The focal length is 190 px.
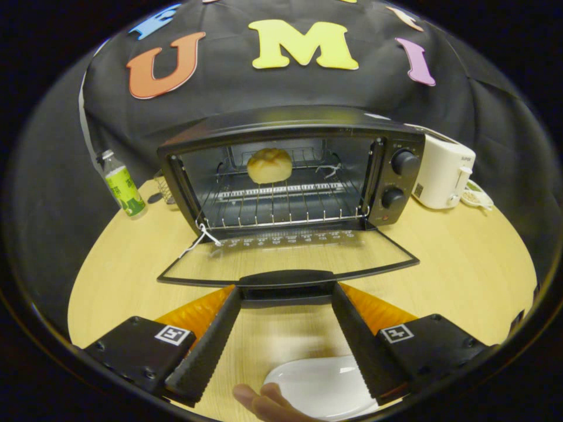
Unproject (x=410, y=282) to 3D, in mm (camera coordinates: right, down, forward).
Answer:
(178, 110, 202)

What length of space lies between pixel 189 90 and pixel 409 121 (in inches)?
29.67

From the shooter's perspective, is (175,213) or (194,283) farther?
(175,213)

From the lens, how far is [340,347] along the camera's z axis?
0.147 metres

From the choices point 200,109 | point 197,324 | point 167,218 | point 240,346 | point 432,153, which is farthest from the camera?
point 200,109

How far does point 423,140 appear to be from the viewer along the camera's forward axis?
175 mm

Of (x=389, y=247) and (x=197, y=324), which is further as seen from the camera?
(x=389, y=247)

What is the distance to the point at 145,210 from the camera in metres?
0.398

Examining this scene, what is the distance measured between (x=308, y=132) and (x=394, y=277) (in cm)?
23.5

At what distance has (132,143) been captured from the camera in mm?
480

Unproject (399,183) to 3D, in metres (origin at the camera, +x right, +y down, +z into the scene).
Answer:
(0.157, -0.044, 0.220)

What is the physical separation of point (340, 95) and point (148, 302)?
72.3 cm

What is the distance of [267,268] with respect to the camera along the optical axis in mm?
254

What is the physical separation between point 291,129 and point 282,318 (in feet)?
0.767

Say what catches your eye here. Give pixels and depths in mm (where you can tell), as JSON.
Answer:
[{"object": "round pale bun", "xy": [270, 165]}, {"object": "green-labelled bottle", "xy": [122, 184], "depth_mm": 319}, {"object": "white plate", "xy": [319, 384]}, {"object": "white appliance", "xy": [442, 173], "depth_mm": 255}, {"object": "wooden table", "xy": [463, 264]}, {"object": "wire rack", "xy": [281, 202]}]

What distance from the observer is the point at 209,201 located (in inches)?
11.69

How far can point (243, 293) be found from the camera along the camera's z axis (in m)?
0.147

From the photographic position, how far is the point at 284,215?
0.996 ft
